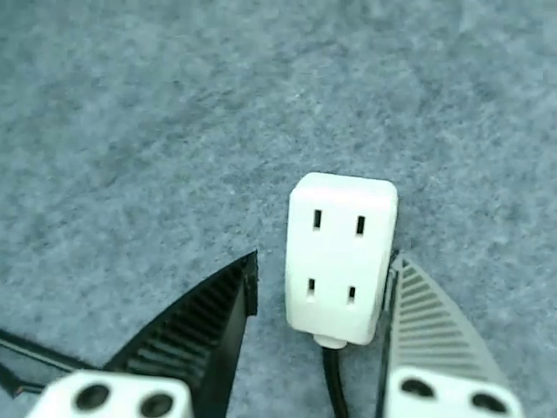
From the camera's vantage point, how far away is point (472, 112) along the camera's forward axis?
0.120m

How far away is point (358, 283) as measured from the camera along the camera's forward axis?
0.116m

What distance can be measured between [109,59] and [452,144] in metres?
0.114

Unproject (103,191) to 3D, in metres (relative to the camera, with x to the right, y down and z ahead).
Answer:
(-0.062, -0.007, 0.140)

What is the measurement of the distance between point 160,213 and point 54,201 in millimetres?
40

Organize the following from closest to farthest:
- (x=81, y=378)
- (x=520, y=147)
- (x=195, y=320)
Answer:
(x=81, y=378), (x=195, y=320), (x=520, y=147)

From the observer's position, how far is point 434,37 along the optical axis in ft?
0.384

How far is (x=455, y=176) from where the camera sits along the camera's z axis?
0.124 metres

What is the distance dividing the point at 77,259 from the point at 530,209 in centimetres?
15.7

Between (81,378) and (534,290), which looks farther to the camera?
(534,290)

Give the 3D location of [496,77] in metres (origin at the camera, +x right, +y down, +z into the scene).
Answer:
(0.065, -0.039, 0.117)

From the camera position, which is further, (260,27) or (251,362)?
(251,362)

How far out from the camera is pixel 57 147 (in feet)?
0.457

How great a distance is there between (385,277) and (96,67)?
115 mm

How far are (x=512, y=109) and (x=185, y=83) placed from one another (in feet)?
0.333

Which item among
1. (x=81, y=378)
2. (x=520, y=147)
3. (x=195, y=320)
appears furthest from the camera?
(x=520, y=147)

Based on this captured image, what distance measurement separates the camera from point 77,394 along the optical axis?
2.80 inches

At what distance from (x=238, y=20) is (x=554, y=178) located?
0.358ft

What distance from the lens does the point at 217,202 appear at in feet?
0.446

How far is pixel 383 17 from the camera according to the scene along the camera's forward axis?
118 mm

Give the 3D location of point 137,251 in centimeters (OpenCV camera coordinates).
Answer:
(-5.2, 1.5, 14.4)

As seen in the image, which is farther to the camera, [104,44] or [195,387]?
[104,44]

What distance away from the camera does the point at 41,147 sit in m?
0.140
